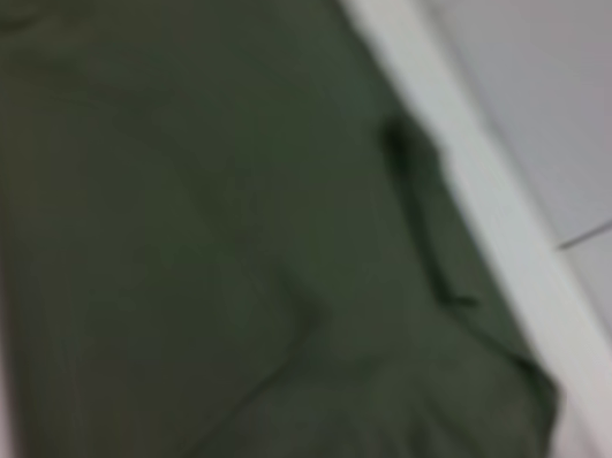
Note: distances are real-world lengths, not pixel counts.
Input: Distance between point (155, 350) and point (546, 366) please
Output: 453 millimetres
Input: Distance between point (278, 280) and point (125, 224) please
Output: 94 millimetres
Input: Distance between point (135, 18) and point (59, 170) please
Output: 140 millimetres
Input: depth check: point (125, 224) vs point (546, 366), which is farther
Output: point (546, 366)
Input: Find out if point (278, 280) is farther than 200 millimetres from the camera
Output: yep
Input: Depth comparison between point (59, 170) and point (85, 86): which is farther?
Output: point (85, 86)
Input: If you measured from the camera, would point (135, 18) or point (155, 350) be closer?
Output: point (155, 350)
